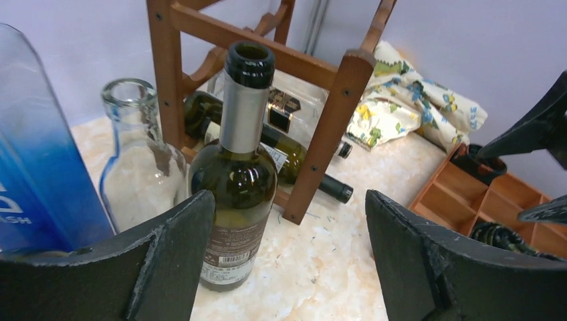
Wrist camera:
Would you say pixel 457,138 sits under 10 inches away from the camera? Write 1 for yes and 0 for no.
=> 0
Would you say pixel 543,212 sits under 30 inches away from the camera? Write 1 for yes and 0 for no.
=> 1
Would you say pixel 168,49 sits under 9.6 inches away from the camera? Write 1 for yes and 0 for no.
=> 0
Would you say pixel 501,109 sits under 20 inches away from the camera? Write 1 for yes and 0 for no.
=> 0
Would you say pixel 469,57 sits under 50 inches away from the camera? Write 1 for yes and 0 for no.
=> 1
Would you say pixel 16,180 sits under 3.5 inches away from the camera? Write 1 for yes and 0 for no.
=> 0
